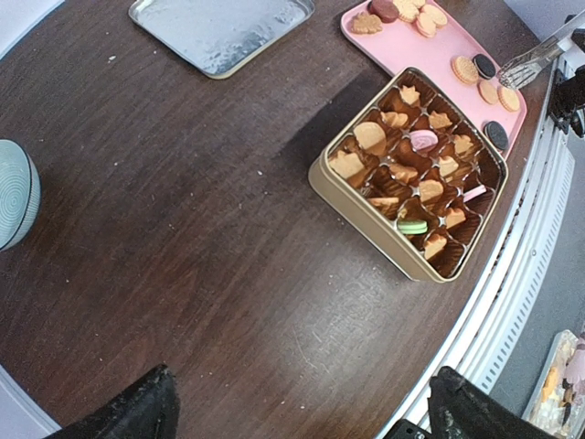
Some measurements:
- the pink tray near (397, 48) along-axis offset from the jaw tips: 376 mm
- the pink cookie near (423, 139) along-axis offset from the jaw tips: 258 mm
- Cam view up-or-down from the tool axis for the pink tray: Up
- side offset from the jaws to the pink tray: Right by 130 mm
